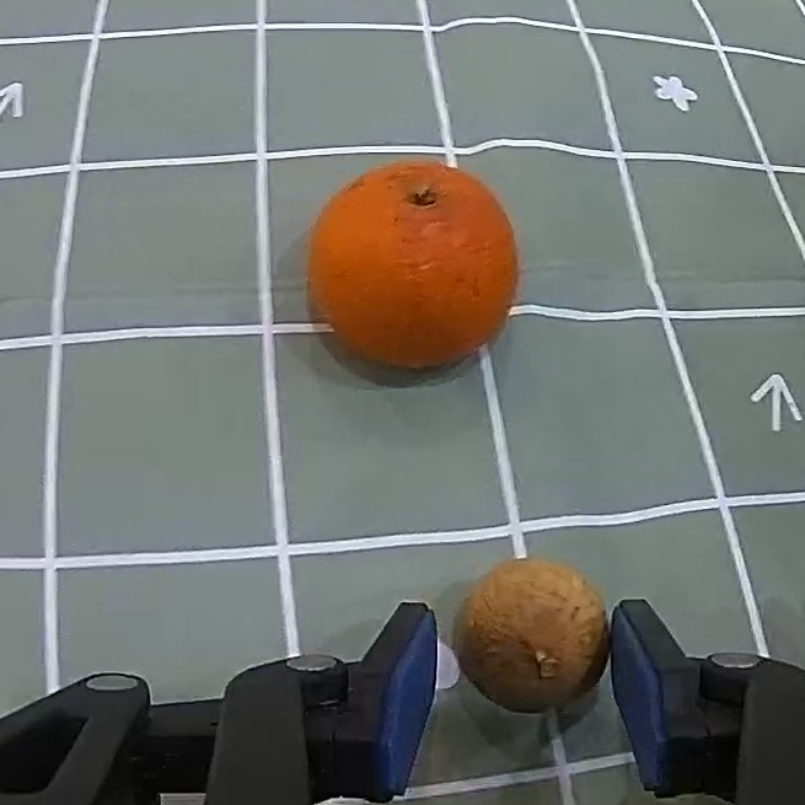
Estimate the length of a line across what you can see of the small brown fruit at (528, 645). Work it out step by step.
True size ≈ 2.8 cm
Edge pixels: (514, 712), (546, 561)
Apparent size = √((546 - 514)² + (712 - 561)²) = 154 px
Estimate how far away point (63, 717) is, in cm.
8.6
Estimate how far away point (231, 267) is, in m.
0.200
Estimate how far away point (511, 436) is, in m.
0.197
